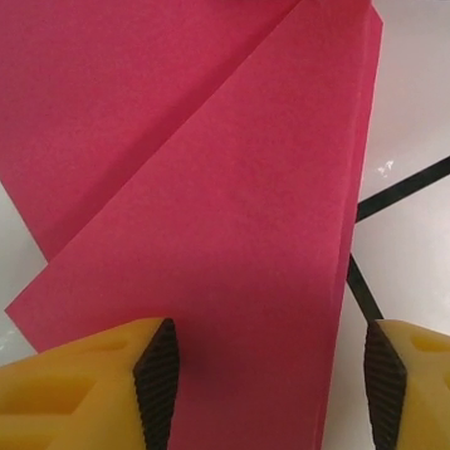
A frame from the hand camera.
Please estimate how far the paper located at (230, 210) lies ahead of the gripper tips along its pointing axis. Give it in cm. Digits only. 2.5
